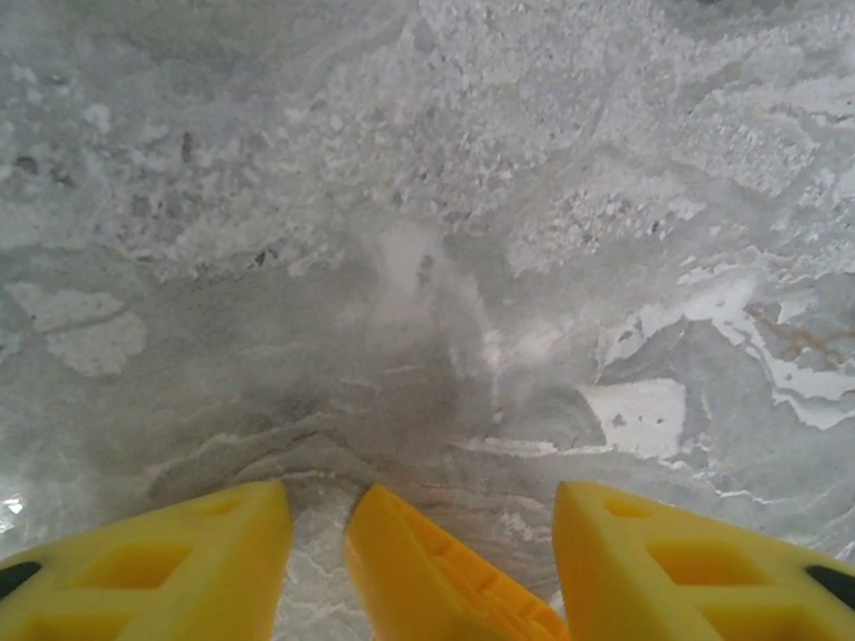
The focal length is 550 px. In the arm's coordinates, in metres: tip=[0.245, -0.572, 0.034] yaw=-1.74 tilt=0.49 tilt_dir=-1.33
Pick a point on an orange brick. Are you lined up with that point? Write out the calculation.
Orange brick: at (431, 571)
Spot straight below the gripper: (418, 511)
Error right in the image ≈ -0.002 m
Error up in the image ≈ -0.003 m
Image right, in the arm's axes = (cos(yaw), sin(yaw)) = (cos(-1.74), sin(-1.74)) = (-0.168, -0.986)
Image up, in the arm's axes = (-sin(yaw), cos(yaw)) = (0.986, -0.168)
Move = error right · image right + error up · image up = -0.002 · (-0.168, -0.986) + (-0.003) · (0.986, -0.168) = (-0.003, 0.002) m
New position = tip + move = (0.245, -0.572) + (-0.003, 0.002) = (0.242, -0.570) m
Distance to move = √((-0.003)² + 0.002²) = 0.004 m
Lined up (within 0.02 m)? 0.004 < 0.02, so yes
